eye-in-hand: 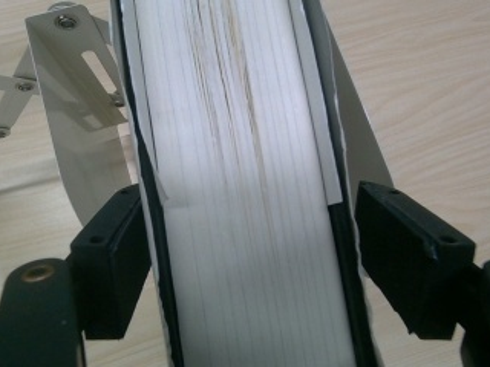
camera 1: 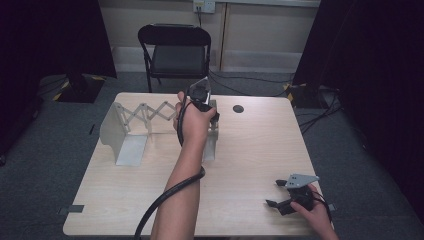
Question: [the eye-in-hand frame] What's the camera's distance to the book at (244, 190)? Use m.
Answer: I'd say 0.087 metres.

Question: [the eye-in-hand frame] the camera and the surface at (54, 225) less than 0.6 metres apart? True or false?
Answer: true

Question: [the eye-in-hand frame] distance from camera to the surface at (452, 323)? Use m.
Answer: That's 0.075 metres.

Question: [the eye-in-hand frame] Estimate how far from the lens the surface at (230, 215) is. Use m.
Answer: The camera is 0.086 metres from the surface at (230, 215).

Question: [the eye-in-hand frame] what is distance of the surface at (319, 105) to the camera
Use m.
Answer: I'd say 0.093 metres.

